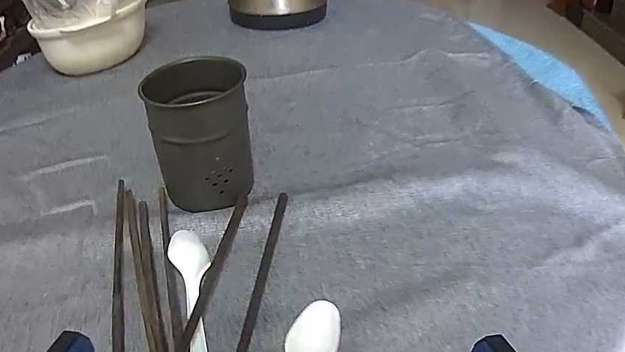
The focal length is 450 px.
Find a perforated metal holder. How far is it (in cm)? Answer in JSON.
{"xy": [197, 133], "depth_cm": 30.8}
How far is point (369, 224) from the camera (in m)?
0.340
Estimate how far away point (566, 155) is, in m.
0.395
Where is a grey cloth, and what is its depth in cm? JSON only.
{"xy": [418, 199], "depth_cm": 35.6}
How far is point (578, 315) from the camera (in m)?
0.264
